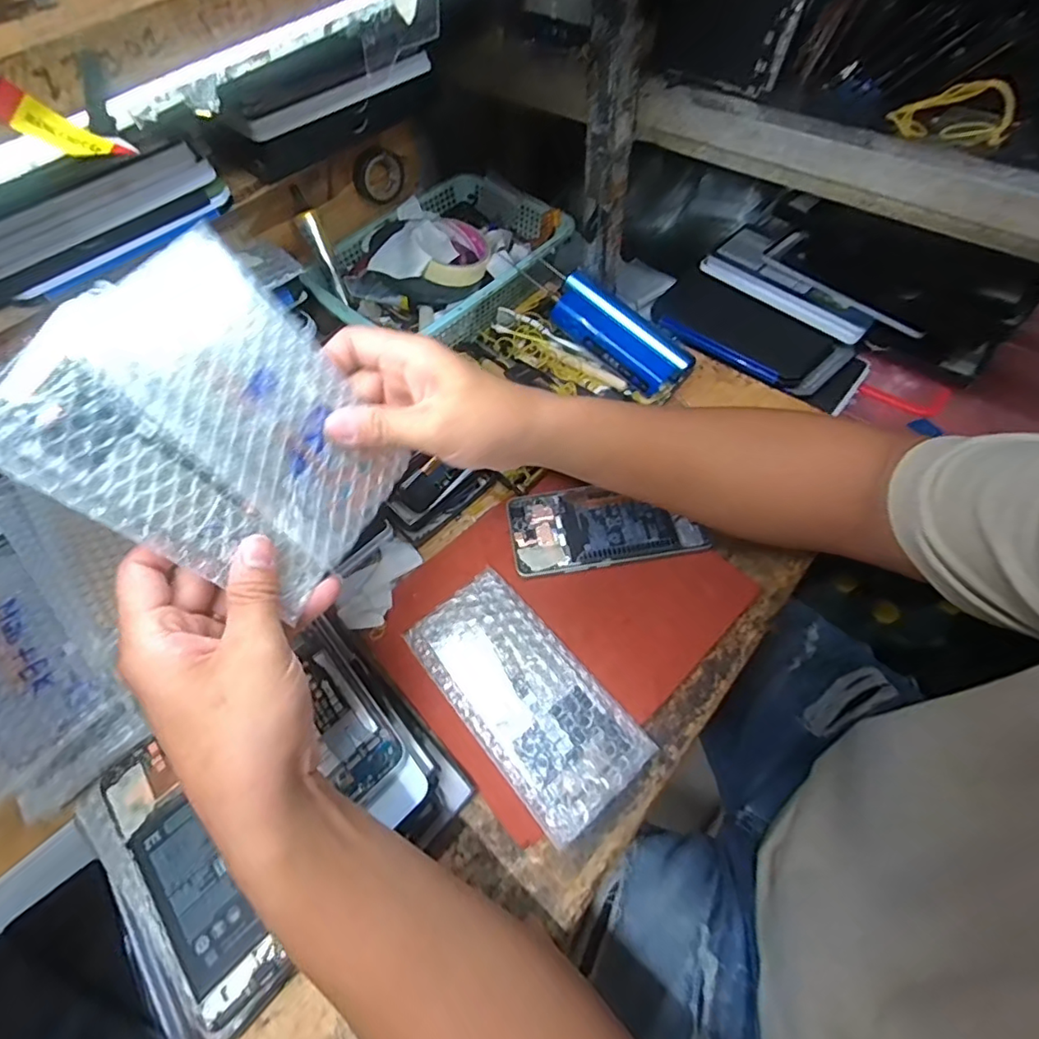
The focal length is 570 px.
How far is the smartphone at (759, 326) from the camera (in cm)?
60.1
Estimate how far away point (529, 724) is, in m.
0.395
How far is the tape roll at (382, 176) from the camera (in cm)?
62.0
